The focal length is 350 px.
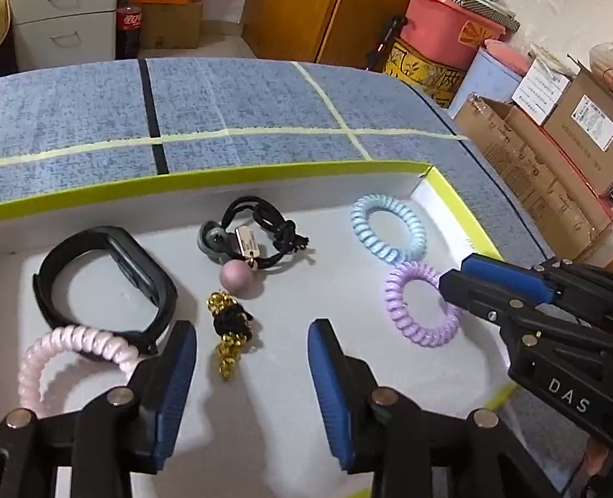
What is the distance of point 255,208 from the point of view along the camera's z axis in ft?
0.57

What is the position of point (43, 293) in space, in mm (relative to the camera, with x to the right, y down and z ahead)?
(-105, 19, 112)

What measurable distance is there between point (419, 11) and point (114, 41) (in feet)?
3.37

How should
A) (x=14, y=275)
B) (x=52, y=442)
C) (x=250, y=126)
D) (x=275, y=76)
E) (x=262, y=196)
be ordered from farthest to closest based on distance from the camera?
(x=275, y=76), (x=250, y=126), (x=262, y=196), (x=14, y=275), (x=52, y=442)

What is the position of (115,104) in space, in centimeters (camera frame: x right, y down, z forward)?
(-13.6, -10.7, 21.2)

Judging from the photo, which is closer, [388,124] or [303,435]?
[303,435]

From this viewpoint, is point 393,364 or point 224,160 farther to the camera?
point 224,160

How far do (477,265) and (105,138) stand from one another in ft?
0.79

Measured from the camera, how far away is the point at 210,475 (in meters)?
0.11

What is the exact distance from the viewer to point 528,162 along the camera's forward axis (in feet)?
1.92

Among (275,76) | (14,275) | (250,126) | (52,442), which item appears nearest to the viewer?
(52,442)

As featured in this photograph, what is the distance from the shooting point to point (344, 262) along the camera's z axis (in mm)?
192

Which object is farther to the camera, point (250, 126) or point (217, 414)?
point (250, 126)

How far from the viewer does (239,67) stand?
0.944 feet

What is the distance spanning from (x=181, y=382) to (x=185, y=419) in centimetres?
4.0

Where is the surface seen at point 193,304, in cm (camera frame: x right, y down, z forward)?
(-5.0, 2.5, 14.8)

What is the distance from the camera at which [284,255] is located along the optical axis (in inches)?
7.13

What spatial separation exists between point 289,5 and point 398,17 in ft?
1.31

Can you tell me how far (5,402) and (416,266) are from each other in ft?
0.72

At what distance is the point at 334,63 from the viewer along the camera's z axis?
1.02 metres

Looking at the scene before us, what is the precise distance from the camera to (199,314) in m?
0.15

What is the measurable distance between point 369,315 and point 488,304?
0.203ft

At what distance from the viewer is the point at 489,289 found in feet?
0.51
